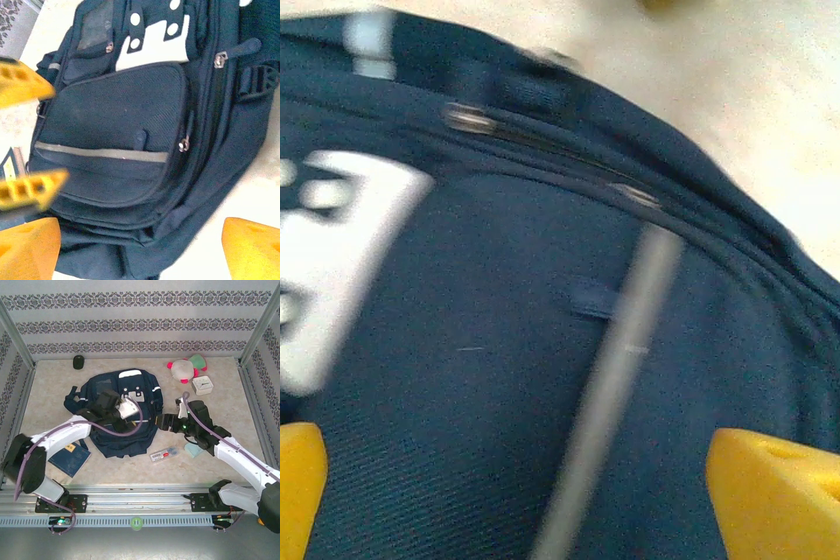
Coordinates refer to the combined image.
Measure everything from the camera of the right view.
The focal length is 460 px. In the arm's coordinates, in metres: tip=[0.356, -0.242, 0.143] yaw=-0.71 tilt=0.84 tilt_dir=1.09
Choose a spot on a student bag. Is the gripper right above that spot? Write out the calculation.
Student bag: at (496, 373)
Spot straight below the gripper: (563, 453)
Error right in the picture ~ -0.024 m
Error up in the picture ~ 0.028 m
Picture right, in the arm's axes = (cos(yaw), sin(yaw)) = (cos(-0.71), sin(-0.71)) = (0.758, -0.652)
Picture up, in the arm's axes = (-sin(yaw), cos(yaw)) = (0.652, 0.758)
Move = error right * picture right + error up * picture up = -0.024 * (0.758, -0.652) + 0.028 * (0.652, 0.758) = (0.000, 0.037) m
Target = tip + move = (0.356, -0.242) + (0.000, 0.037) = (0.356, -0.205) m
Distance to move = sqrt(0.000**2 + 0.037**2) = 0.037 m
Lined up (within 0.02 m)? 0.037 >= 0.02, so no
